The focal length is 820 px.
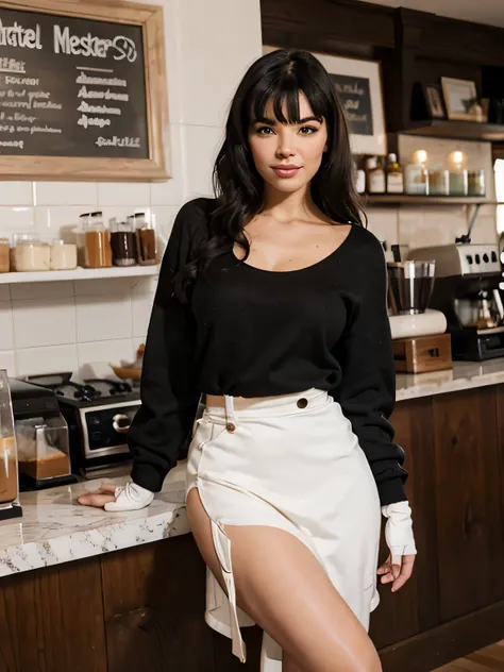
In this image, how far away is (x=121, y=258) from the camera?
2.58m

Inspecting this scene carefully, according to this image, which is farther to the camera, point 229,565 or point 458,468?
point 458,468

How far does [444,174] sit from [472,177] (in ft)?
0.92

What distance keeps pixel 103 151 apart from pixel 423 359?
137 centimetres

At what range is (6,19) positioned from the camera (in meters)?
2.48

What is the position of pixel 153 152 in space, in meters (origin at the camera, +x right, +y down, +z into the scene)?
(-0.33, -0.61, 2.74)

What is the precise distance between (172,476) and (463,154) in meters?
2.94

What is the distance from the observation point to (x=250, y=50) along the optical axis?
2902 millimetres

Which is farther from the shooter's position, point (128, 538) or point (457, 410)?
point (457, 410)

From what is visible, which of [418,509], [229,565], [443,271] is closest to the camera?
[229,565]

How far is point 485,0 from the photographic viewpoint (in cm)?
378

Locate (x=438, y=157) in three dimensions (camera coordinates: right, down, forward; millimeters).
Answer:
(977, -933, 4309)

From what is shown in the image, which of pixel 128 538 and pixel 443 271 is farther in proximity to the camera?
pixel 443 271

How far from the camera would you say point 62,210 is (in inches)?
103

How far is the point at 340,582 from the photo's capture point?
1688 millimetres

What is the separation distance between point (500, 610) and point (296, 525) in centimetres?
166

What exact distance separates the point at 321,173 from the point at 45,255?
99 cm

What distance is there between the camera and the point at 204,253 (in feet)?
5.73

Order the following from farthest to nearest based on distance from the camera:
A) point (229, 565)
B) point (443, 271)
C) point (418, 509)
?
1. point (443, 271)
2. point (418, 509)
3. point (229, 565)

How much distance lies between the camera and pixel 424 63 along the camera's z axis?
411cm

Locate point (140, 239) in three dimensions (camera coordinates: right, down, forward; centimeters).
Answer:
(-36, -31, 263)

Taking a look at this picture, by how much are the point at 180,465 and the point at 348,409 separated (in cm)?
69

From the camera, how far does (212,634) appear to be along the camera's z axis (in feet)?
6.56
